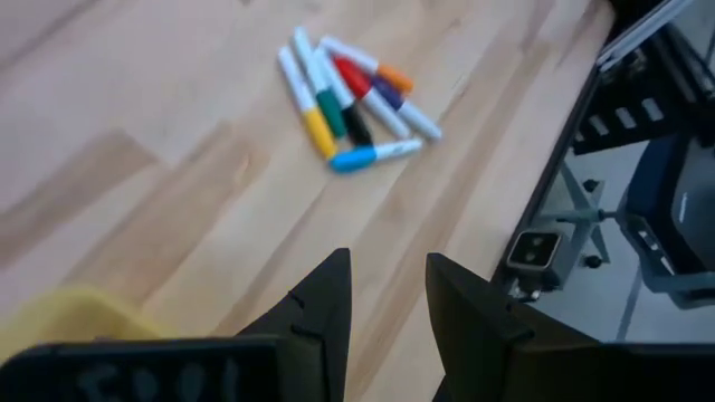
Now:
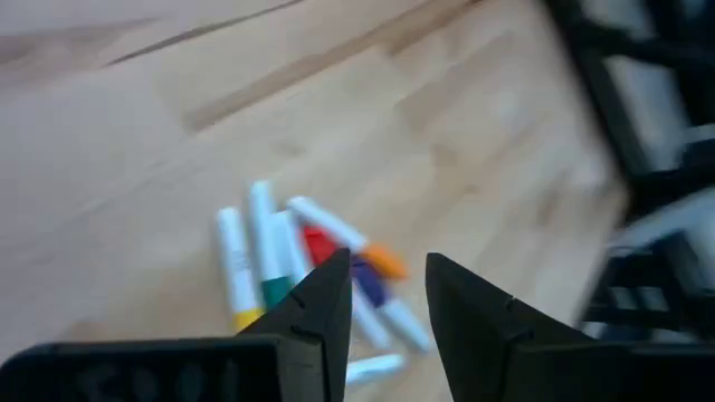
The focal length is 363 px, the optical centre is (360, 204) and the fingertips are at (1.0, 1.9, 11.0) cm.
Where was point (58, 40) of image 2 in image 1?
out of view
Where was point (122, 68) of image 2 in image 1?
out of view
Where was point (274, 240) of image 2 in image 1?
[317, 67]
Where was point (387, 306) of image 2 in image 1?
[403, 107]
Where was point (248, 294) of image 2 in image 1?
[308, 99]
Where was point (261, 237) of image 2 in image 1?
[308, 66]
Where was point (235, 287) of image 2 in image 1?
[299, 96]
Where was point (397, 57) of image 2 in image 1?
out of view
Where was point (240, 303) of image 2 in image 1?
[305, 105]
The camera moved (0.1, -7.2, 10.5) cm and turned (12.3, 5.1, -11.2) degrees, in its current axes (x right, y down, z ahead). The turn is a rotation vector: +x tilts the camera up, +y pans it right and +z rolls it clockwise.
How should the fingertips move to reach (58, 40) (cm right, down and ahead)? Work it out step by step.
Same point in image 1: out of view, so can't triangulate
Depth by eye: about 15.6 cm
Right of the camera = (x - centre x) * depth / focal length = (58 - 360) * 15.6 / 363 = -13.0 cm
Down from the camera = (y - centre y) * depth / focal length = (40 - 204) * 15.6 / 363 = -7.0 cm
Offset = (right, down, depth) - fingertips = (-13.0, -7.0, 15.6) - (1.0, 1.9, 11.0) = (-14.0, -8.9, 4.6) cm
Would closing now pinch that exact spot? no
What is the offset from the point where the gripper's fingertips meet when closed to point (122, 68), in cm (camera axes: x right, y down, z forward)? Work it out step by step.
Same point in image 1: out of view, so can't triangulate
Depth by eye: about 16.8 cm
Right of the camera: about -11.2 cm
Down from the camera: about -6.4 cm
Offset = (right, down, depth) - fingertips = (-11.2, -6.4, 16.8) - (1.0, 1.9, 11.0) = (-12.2, -8.3, 5.8) cm
Would closing now pinch that exact spot? no
